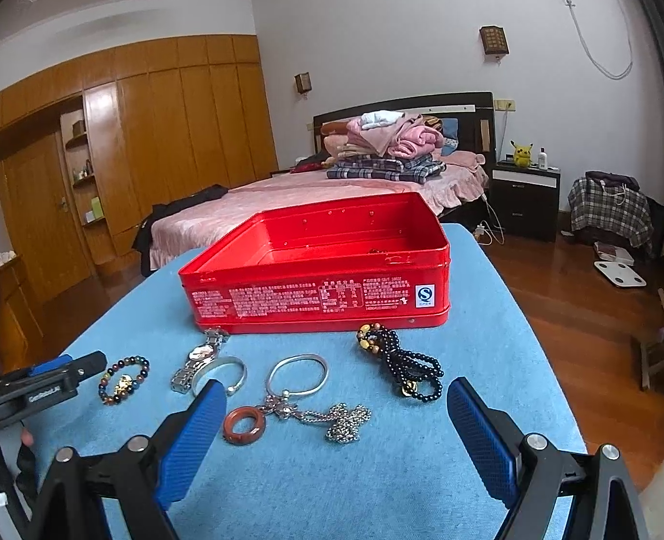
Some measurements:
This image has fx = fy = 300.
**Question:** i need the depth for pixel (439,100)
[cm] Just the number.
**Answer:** 202.8

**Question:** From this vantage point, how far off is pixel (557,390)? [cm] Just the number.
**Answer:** 14.0

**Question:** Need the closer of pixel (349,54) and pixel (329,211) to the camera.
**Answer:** pixel (329,211)

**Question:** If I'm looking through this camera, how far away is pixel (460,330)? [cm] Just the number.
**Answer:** 22.0

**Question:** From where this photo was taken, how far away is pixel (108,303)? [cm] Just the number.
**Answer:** 187.2

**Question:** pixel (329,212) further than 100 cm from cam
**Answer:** No.

